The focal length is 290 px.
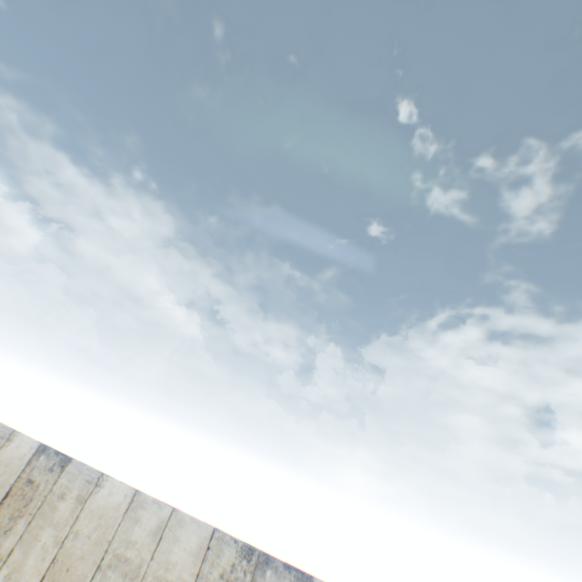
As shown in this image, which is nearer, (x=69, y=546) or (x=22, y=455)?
(x=69, y=546)

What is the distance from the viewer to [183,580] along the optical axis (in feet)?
21.9

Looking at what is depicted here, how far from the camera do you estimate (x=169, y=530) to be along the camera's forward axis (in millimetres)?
7242

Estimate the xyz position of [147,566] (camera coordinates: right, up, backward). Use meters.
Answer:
(-3.40, -6.53, -6.91)

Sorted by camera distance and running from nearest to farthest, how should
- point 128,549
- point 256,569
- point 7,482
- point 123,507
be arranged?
point 256,569 < point 128,549 < point 123,507 < point 7,482

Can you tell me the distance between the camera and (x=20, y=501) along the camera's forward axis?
8062 millimetres

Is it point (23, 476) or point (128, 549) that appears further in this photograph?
point (23, 476)

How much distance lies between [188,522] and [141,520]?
1274 millimetres

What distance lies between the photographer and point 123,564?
699 centimetres

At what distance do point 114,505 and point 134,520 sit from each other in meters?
0.74

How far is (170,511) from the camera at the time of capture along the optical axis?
746 cm

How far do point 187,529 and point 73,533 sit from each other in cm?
307

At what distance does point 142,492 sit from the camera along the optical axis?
7797mm

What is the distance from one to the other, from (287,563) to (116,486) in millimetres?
4955

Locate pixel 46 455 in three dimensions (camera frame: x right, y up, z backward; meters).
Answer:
(-7.28, -4.90, -8.68)

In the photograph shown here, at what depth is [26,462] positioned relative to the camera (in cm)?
864

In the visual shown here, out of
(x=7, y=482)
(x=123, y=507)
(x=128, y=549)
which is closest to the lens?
(x=128, y=549)

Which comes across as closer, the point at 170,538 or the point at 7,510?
the point at 170,538

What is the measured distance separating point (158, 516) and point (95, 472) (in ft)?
7.86

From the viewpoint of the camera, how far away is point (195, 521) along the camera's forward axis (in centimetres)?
727

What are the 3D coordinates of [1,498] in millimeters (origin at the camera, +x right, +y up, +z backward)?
(-8134, -5835, -8172)

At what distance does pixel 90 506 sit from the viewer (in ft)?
25.5

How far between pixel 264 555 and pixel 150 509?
3160mm
